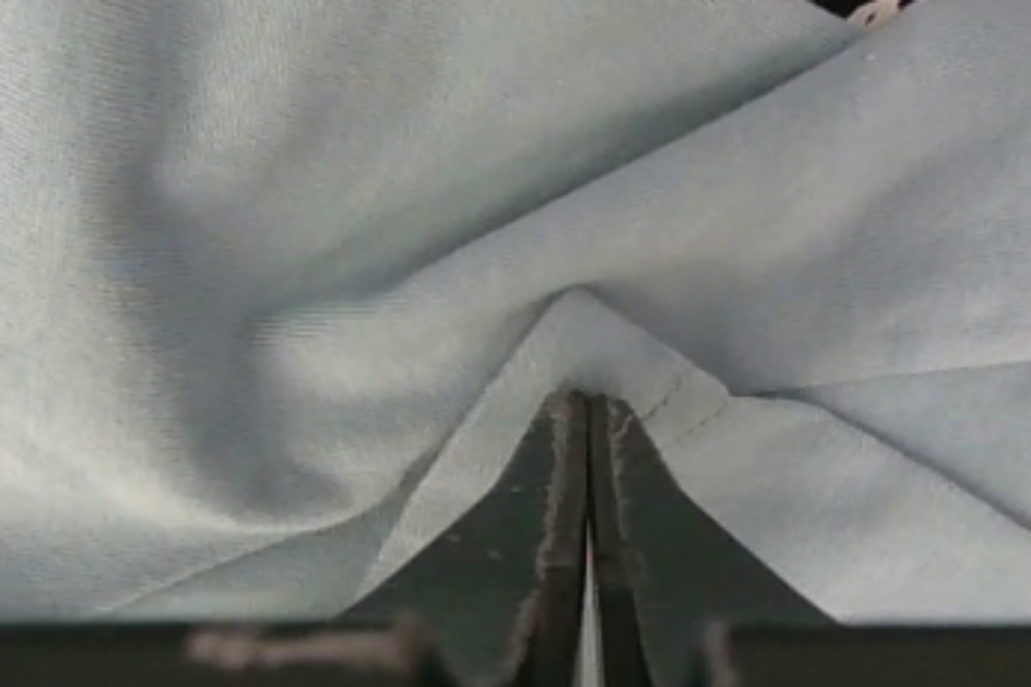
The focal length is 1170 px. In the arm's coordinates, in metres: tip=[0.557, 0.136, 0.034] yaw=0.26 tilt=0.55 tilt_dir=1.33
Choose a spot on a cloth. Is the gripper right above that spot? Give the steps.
Cloth: at (161, 134)
Going straight down, the gripper lands at: (545, 349)
Offset right in the image ~ -0.046 m
Offset up in the image ~ 0.042 m
Image right, in the arm's axes = (cos(yaw), sin(yaw)) = (cos(0.26), sin(0.26)) = (0.966, 0.257)
Image up, in the arm's axes = (-sin(yaw), cos(yaw)) = (-0.257, 0.966)
Move = offset right * image right + offset up * image up = -0.046 * (0.966, 0.257) + 0.042 * (-0.257, 0.966) = (-0.055, 0.029) m
Target = tip + move = (0.557, 0.136) + (-0.055, 0.029) = (0.502, 0.165) m
Length of the move = sqrt((-0.055)**2 + 0.029**2) = 0.062 m
Lined up (within 0.02 m)? 0.062 >= 0.02, so no
